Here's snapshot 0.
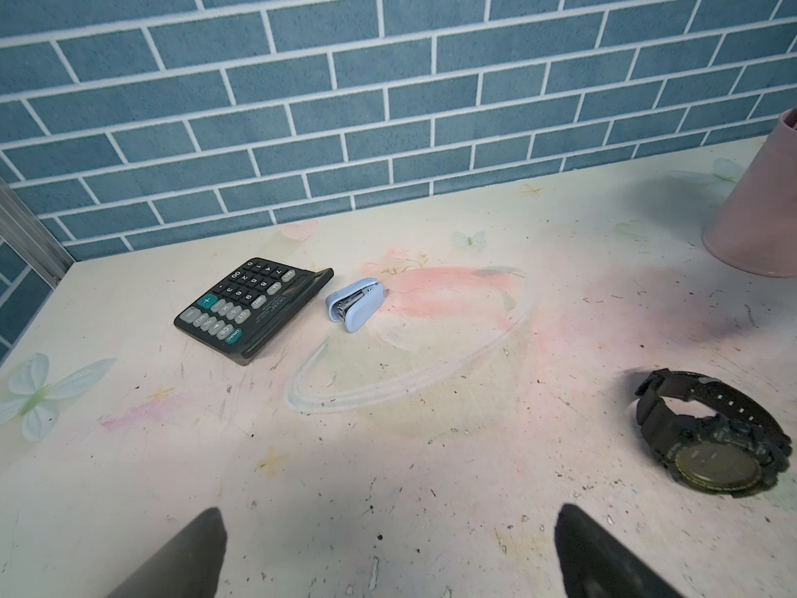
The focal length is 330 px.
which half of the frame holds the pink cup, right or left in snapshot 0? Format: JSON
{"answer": "right"}

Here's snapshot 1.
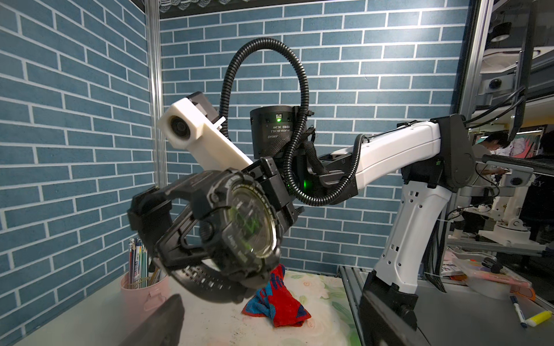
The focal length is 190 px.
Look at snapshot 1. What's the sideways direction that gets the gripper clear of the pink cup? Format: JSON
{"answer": "right"}

